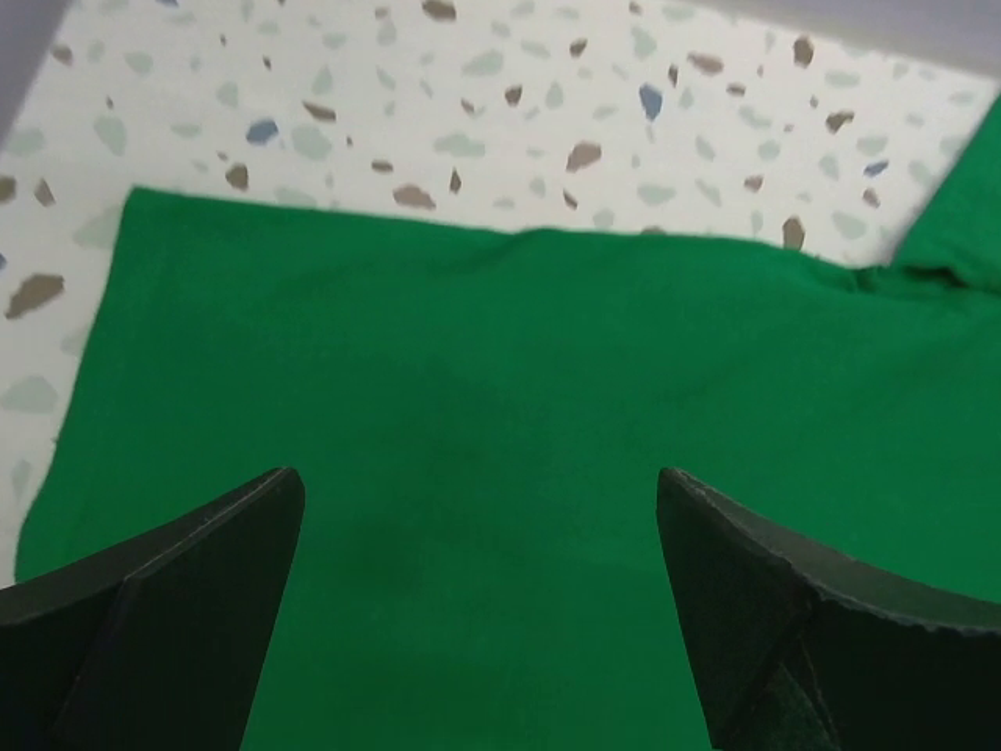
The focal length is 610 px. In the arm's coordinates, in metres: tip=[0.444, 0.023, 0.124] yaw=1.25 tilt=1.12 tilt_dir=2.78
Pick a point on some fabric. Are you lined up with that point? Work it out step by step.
Fabric: pixel (477, 398)
Going straight down, the gripper lands at: (462, 510)
Error right in the picture ~ 0.006 m
Error up in the picture ~ 0.048 m
Picture right, in the arm's axes = (cos(yaw), sin(yaw)) = (cos(1.25), sin(1.25)) = (0.315, 0.949)
Picture up, in the arm's axes = (-sin(yaw), cos(yaw)) = (-0.949, 0.315)
Move = error right * picture right + error up * picture up = 0.006 * (0.315, 0.949) + 0.048 * (-0.949, 0.315) = (-0.044, 0.021) m
Goal = tip + move = (0.444, 0.023) + (-0.044, 0.021) = (0.400, 0.044) m
Length of the move = sqrt((-0.044)**2 + 0.021**2) = 0.049 m
Lined up (within 0.02 m)? 0.049 >= 0.02, so no
